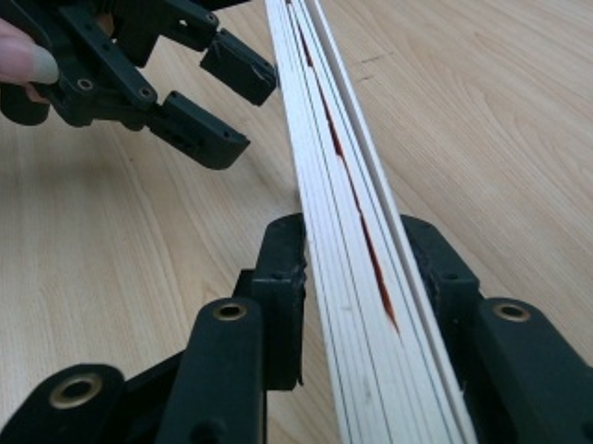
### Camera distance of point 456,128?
Close to 27 cm.

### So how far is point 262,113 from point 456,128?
My estimate is 14 cm.

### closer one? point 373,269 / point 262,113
Point 373,269 sits closer.

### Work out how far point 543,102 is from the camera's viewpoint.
28 cm, roughly.

